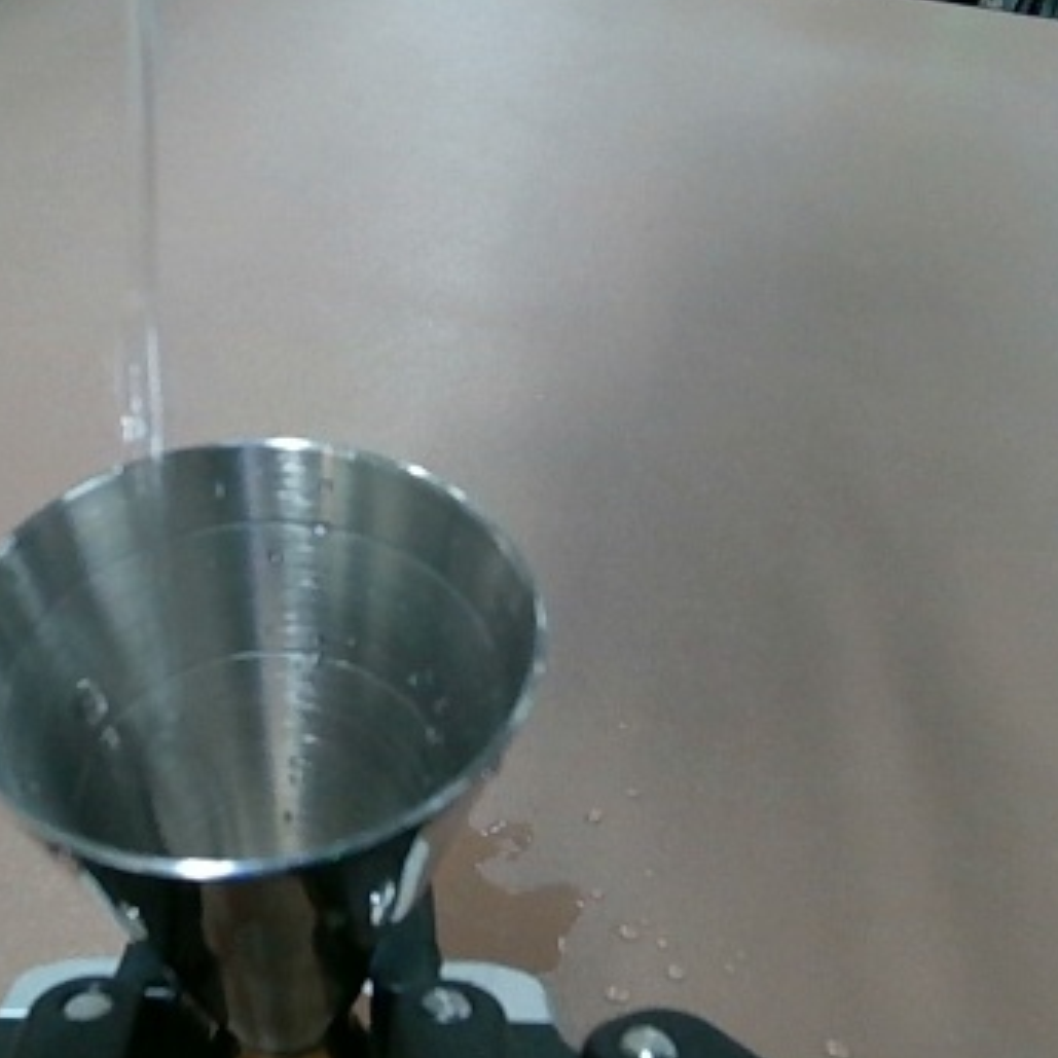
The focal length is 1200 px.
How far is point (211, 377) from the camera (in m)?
0.36
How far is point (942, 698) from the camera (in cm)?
27.6
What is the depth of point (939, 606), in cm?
30.6
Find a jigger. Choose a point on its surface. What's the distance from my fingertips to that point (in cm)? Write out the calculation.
Where the fingertips would meet: at (296, 916), depth: about 16.4 cm
Jigger: at (242, 667), depth: about 12.7 cm
Forward = object depth - fingertip depth = 12.7 - 16.4 = -3.7 cm
Right of the fingertips: about -0.3 cm
Down from the fingertips: about -4.1 cm
Total distance = sqrt(forward^2 + right^2 + down^2) = sqrt((-3.7)^2 + (-0.3)^2 + (-4.1)^2) = 5.5 cm
